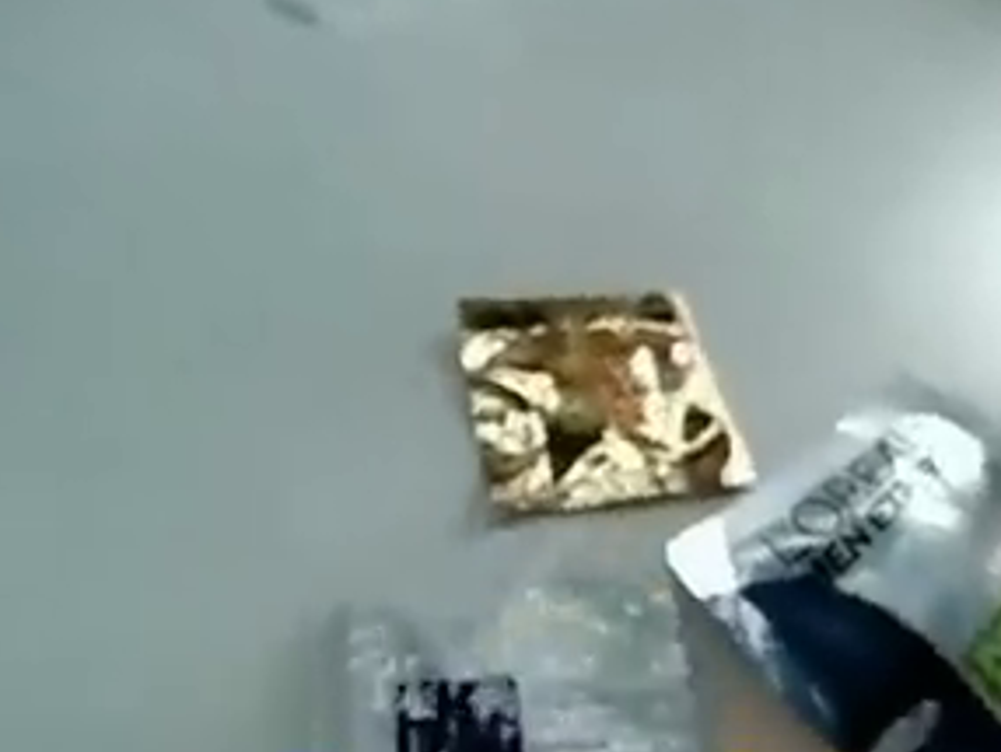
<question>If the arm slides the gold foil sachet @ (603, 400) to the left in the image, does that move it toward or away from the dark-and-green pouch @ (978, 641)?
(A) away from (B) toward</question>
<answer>(A) away from</answer>
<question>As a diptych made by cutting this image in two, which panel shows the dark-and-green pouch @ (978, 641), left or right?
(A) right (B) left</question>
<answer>(A) right</answer>
